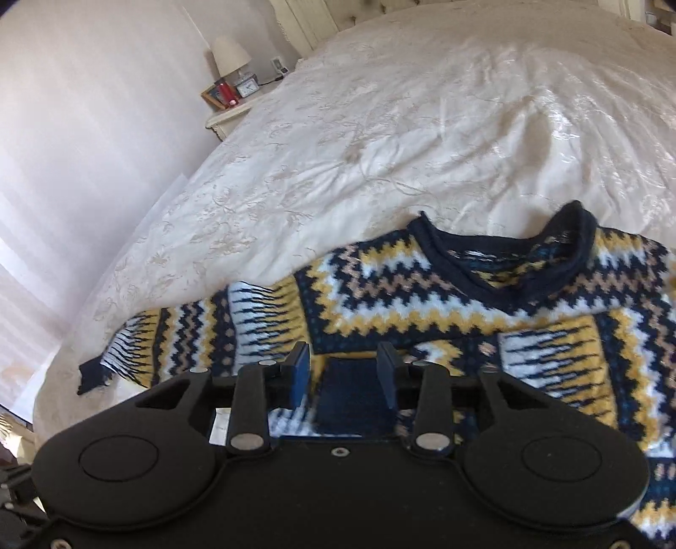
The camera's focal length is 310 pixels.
I'm trying to figure out if the spot at (430,498) or the spot at (197,102) is closer to the camera. Which?
the spot at (430,498)
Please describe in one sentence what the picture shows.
A black robotic gripper is positioned over a bed with a shiny, pale cover, on which a patterned knitted sweater is laid out, with a nightstand and a lamp in the background.
From where this photo was taken, how far away is the lamp at pixel (230,55)? Write numbers in words.
one thousand two hundred twenty-three millimetres
Estimate the camera's range to the spot at (508,62). Write numbers in words.
five hundred twenty-three millimetres
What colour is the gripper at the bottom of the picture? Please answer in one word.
Black
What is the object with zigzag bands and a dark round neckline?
It is a knitted sweater.
